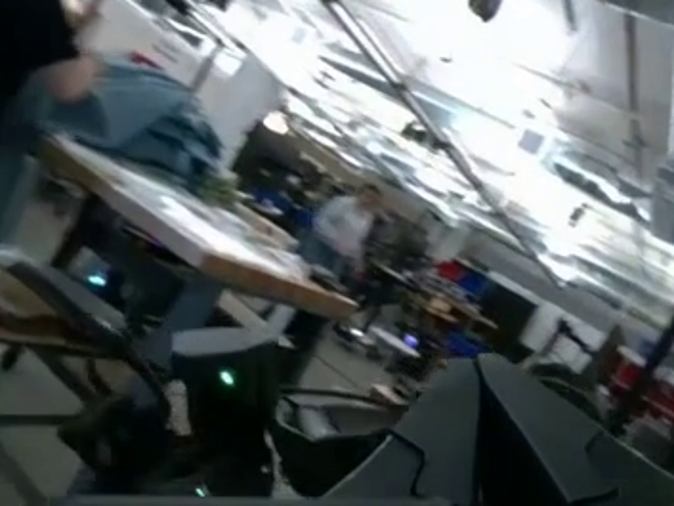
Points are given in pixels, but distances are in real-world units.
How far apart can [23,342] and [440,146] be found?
4.070 m

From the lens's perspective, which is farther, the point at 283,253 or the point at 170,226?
the point at 283,253

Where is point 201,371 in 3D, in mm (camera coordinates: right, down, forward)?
(-92, 82, 438)

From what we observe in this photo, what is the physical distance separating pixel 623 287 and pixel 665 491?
552.1 cm

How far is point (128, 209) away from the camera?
5.331 feet

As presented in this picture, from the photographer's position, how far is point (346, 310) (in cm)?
212.8

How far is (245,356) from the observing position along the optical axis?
1.482 feet

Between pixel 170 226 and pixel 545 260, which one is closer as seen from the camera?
pixel 170 226

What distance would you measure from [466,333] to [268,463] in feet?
16.056

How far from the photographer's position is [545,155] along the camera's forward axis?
5145 mm

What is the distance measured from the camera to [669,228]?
16.015 feet

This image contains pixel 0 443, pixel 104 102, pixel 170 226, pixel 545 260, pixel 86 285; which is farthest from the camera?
pixel 545 260

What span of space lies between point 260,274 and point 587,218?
4.204 m

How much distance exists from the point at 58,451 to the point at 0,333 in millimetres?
777

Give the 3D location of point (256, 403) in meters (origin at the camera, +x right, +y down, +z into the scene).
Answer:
(-0.057, 0.111, 0.462)

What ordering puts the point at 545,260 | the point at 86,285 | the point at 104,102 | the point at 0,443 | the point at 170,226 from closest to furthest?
1. the point at 170,226
2. the point at 104,102
3. the point at 0,443
4. the point at 86,285
5. the point at 545,260

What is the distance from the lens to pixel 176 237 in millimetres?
1556

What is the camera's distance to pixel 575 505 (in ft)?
0.189

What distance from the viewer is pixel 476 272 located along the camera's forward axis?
17.413ft

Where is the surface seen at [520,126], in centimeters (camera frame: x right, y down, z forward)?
(159.4, -109.4, 525.0)

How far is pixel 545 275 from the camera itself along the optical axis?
5.247 m

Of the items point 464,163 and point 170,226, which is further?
point 464,163

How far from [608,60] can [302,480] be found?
13.174ft
